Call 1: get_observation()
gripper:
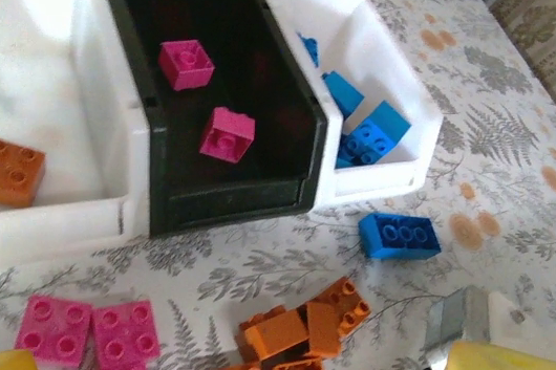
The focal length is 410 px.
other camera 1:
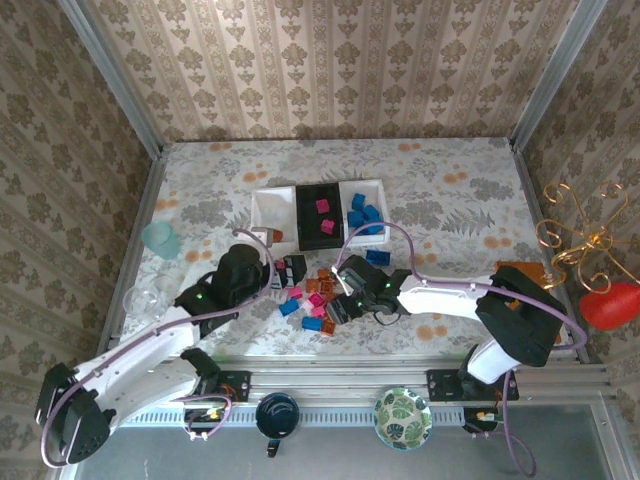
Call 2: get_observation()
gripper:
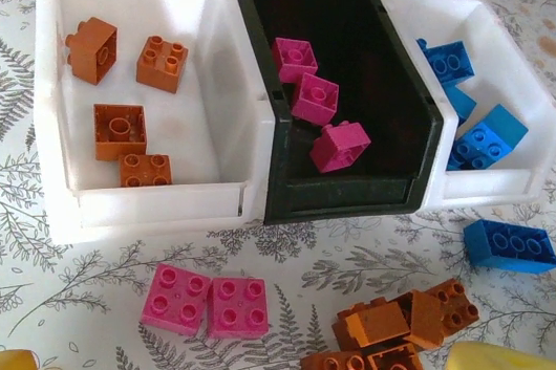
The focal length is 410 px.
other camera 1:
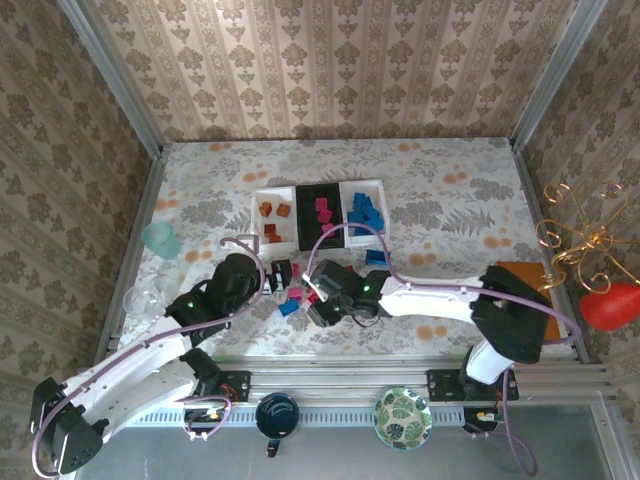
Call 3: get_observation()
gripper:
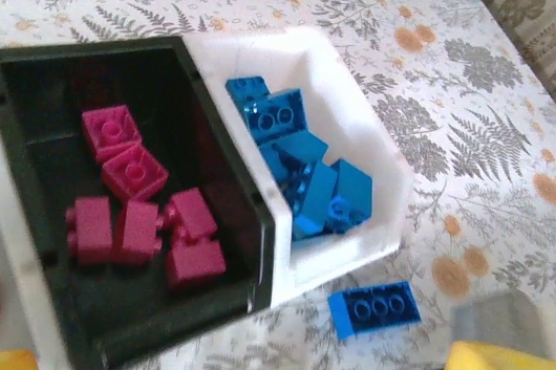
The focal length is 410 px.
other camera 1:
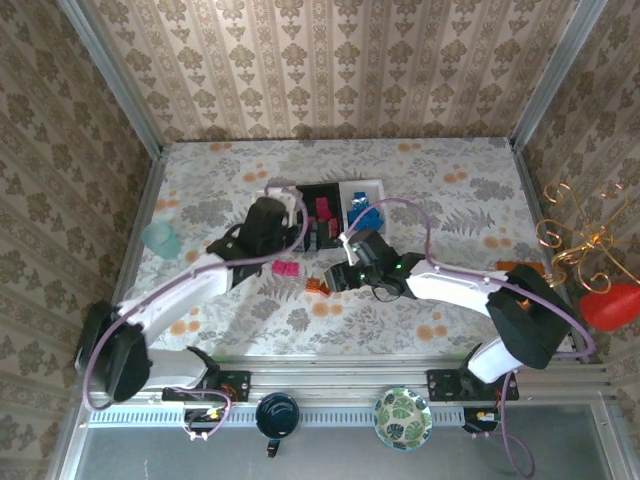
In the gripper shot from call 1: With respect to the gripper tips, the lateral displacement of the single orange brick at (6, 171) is 5.1 inches to the left.
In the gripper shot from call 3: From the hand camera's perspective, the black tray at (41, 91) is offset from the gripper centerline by 1.3 inches up.
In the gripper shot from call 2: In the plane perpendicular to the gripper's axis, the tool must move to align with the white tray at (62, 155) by 3.4 inches to the left and 0.5 inches up.
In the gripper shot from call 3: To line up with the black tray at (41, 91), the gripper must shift left.
